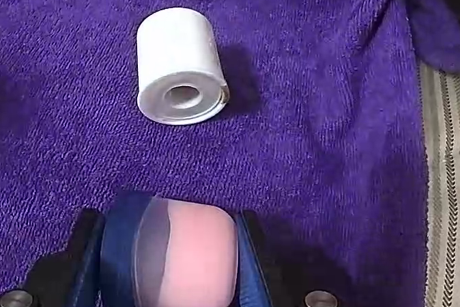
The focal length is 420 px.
Does the white paper roll measure wider than 1 cm?
[1] Yes [2] No
1

To put the white paper roll at the purple towel at (x=24, y=142), which way in the frame must it move? Select up or down.
[1] up [2] down
2

in this photo, which way does the white paper roll have to slide to end up at the purple towel at (x=24, y=142): right or left?
[1] right [2] left
2

